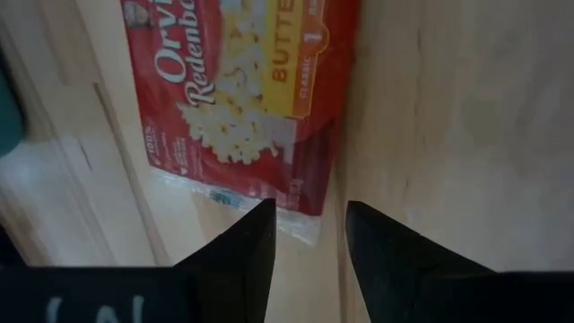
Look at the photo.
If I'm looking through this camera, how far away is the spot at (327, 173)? 12.8cm
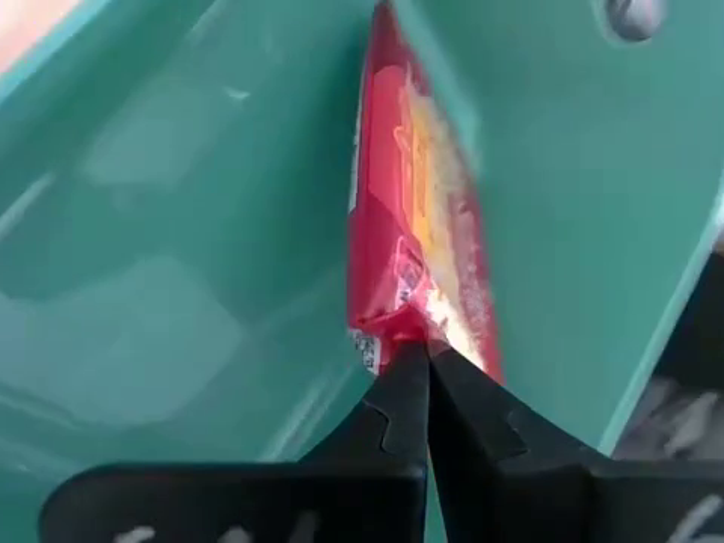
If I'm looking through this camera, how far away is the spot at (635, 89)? 16.6cm
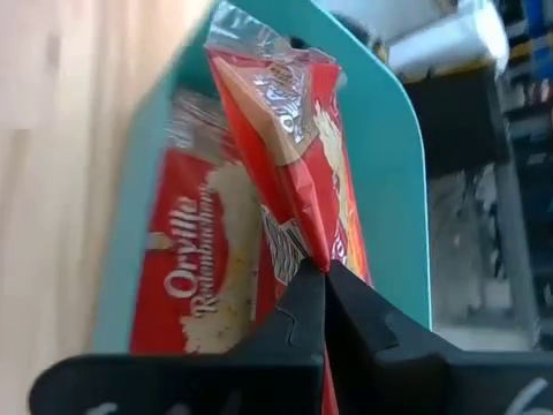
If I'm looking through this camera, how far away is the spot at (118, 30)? 24.7cm
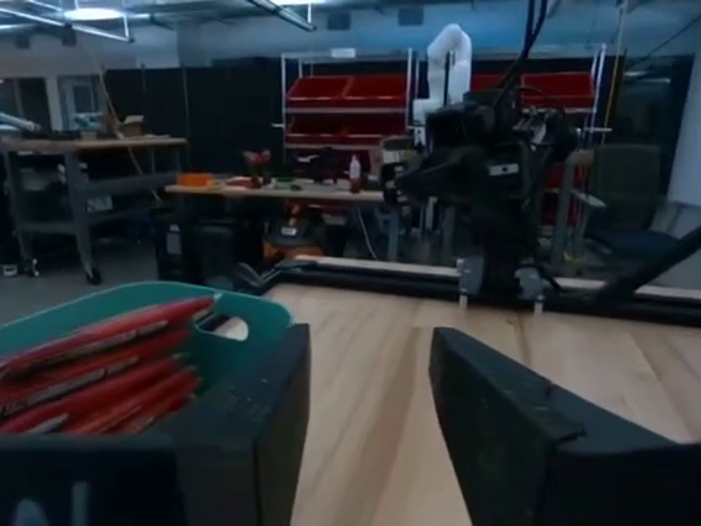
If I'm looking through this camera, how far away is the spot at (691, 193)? 432.4cm
